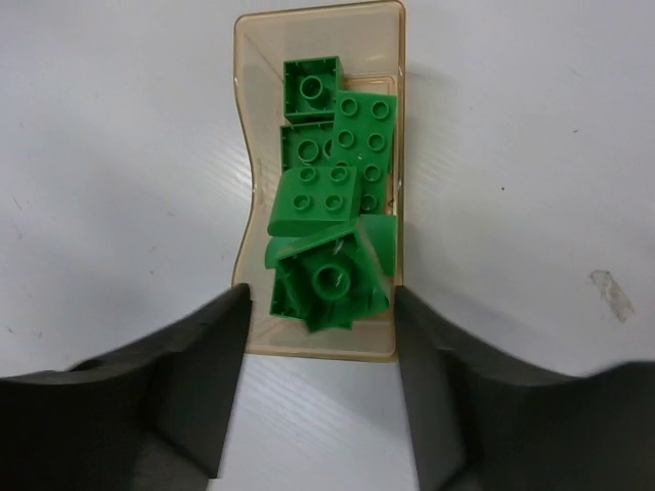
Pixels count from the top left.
Straight-line distance, the tan container located at (317, 346) to the green brick located at (329, 276): fifty millimetres.
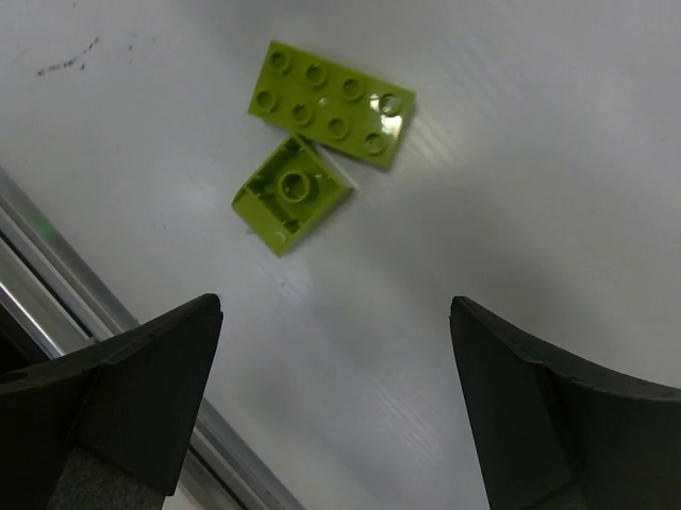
Straight-line distance, the counter located at (532, 159) to the small lime brick located at (293, 193): one hundred three millimetres.
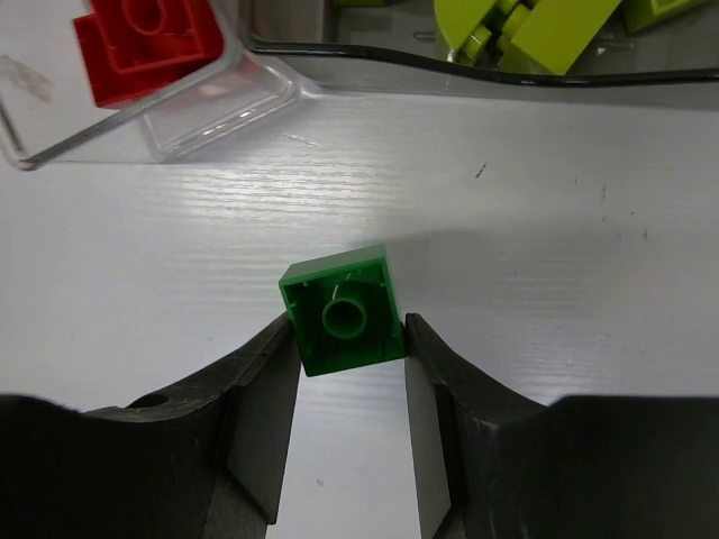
Straight-line distance, the smoky grey container located at (371, 32) to point (345, 179): fifty-seven millimetres.
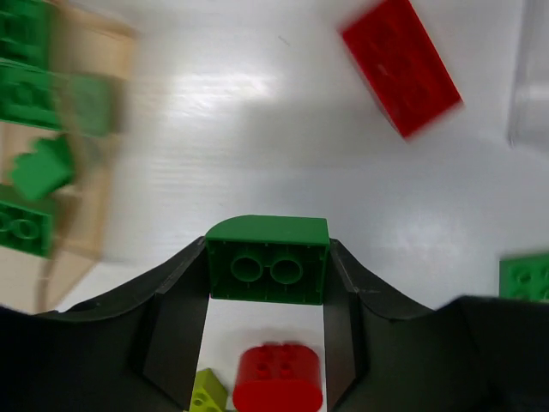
Straight-line distance, point (304, 245) to the red brick located at (402, 64): one hundred one millimetres.
